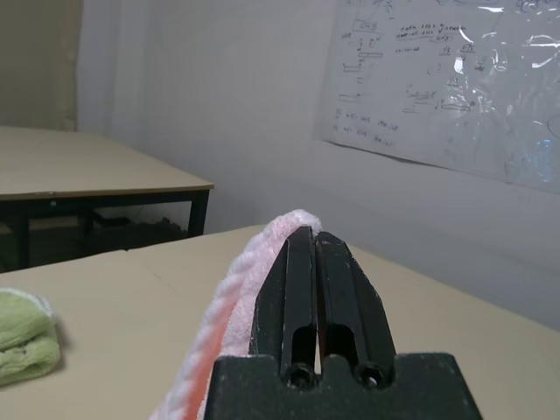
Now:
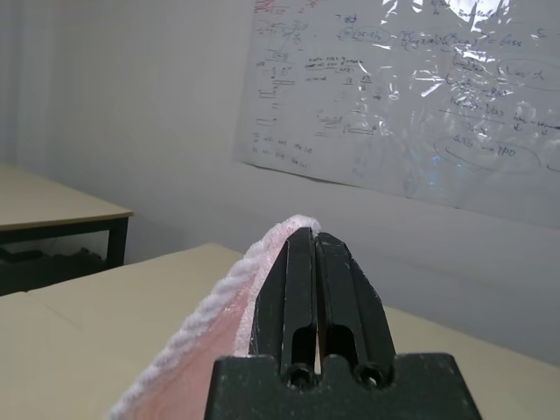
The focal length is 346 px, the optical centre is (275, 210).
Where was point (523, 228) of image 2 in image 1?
out of view
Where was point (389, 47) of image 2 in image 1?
[501, 9]
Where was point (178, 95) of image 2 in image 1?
[260, 71]
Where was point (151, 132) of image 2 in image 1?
[232, 108]
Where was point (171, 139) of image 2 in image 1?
[251, 115]
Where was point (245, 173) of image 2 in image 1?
[324, 151]
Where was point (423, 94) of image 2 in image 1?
[535, 65]
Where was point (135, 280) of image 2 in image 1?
[218, 248]
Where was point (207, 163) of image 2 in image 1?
[286, 139]
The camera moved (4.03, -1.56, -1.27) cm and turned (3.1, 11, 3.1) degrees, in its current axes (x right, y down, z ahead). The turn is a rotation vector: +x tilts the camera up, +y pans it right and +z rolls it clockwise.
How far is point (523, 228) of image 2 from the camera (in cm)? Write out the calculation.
Match in image 1: out of view, so can't triangulate
Estimated depth ≈ 102.4 cm
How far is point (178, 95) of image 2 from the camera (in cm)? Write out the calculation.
Match in image 1: (260, 71)
Lens distortion: small
Corrected for the turn = (260, 71) rotated by (-3.1, -11, -3.1) degrees = (186, 91)
Shift in x = 186 - 178 = 8 px, too small to triangulate
Estimated depth ≈ 157.1 cm
